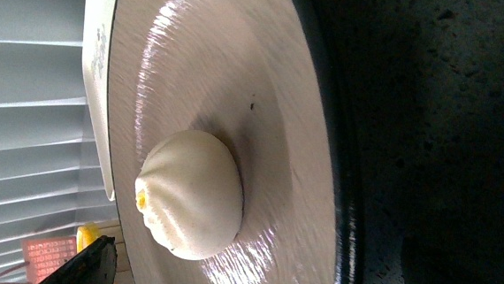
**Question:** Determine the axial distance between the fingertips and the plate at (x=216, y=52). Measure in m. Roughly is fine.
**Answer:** The plate at (x=216, y=52): 0.09 m.

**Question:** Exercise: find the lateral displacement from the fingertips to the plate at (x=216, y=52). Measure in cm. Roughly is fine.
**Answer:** 1 cm to the left.

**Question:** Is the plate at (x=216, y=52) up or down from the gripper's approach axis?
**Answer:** The gripper should go up.

